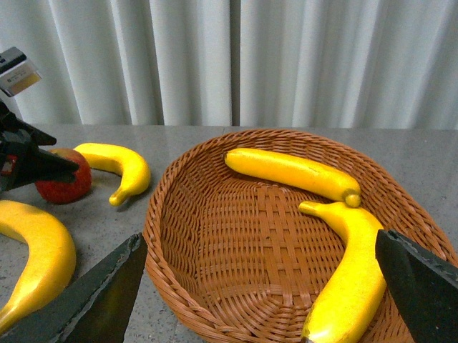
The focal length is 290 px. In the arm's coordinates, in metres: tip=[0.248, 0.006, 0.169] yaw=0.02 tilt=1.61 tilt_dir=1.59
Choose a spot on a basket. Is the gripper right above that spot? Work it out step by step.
Basket: at (240, 264)
Going straight down, the gripper lands: below the picture
Error right in the picture ≈ -0.001 m
Error up in the picture ≈ 0.126 m
Picture right, in the arm's axes = (cos(yaw), sin(yaw)) = (cos(0.02), sin(0.02)) = (1.000, 0.020)
Picture up, in the arm's axes = (-sin(yaw), cos(yaw)) = (-0.020, 1.000)
Move = error right × picture right + error up × picture up = -0.001 × (1.000, 0.020) + 0.126 × (-0.020, 1.000) = (-0.004, 0.126) m
Goal = tip + move = (0.248, 0.006) + (-0.004, 0.126) = (0.244, 0.132) m
Distance to move = √((-0.004)² + 0.126²) = 0.126 m
Lined up (within 0.02 m)? 0.126 ≥ 0.02, so no
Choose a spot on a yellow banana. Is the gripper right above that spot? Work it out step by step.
Yellow banana: at (305, 174)
Going straight down, the gripper lands: below the picture
Error right in the picture ≈ 0.084 m
Error up in the picture ≈ 0.239 m
Picture right, in the arm's axes = (cos(yaw), sin(yaw)) = (cos(0.02), sin(0.02)) = (1.000, 0.020)
Picture up, in the arm's axes = (-sin(yaw), cos(yaw)) = (-0.020, 1.000)
Move = error right × picture right + error up × picture up = 0.084 × (1.000, 0.020) + 0.239 × (-0.020, 1.000) = (0.079, 0.241) m
Goal = tip + move = (0.248, 0.006) + (0.079, 0.241) = (0.327, 0.247) m
Distance to move = √(0.079² + 0.241²) = 0.254 m
Lined up (within 0.02 m)? 0.254 ≥ 0.02, so no
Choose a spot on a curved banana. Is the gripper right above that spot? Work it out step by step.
Curved banana: at (46, 274)
Going straight down, the gripper lands: below the picture
Error right in the picture ≈ -0.165 m
Error up in the picture ≈ 0.092 m
Picture right, in the arm's axes = (cos(yaw), sin(yaw)) = (cos(0.02), sin(0.02)) = (1.000, 0.020)
Picture up, in the arm's axes = (-sin(yaw), cos(yaw)) = (-0.020, 1.000)
Move = error right × picture right + error up × picture up = -0.165 × (1.000, 0.020) + 0.092 × (-0.020, 1.000) = (-0.167, 0.089) m
Goal = tip + move = (0.248, 0.006) + (-0.167, 0.089) = (0.081, 0.095) m
Distance to move = √((-0.167)² + 0.089²) = 0.189 m
Lined up (within 0.02 m)? 0.189 ≥ 0.02, so no
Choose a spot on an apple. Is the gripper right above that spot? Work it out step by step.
Apple: at (56, 192)
Going straight down, the gripper lands: below the picture
Error right in the picture ≈ -0.238 m
Error up in the picture ≈ 0.235 m
Picture right, in the arm's axes = (cos(yaw), sin(yaw)) = (cos(0.02), sin(0.02)) = (1.000, 0.020)
Picture up, in the arm's axes = (-sin(yaw), cos(yaw)) = (-0.020, 1.000)
Move = error right × picture right + error up × picture up = -0.238 × (1.000, 0.020) + 0.235 × (-0.020, 1.000) = (-0.243, 0.230) m
Goal = tip + move = (0.248, 0.006) + (-0.243, 0.230) = (0.005, 0.236) m
Distance to move = √((-0.243)² + 0.230²) = 0.335 m
Lined up (within 0.02 m)? 0.335 ≥ 0.02, so no
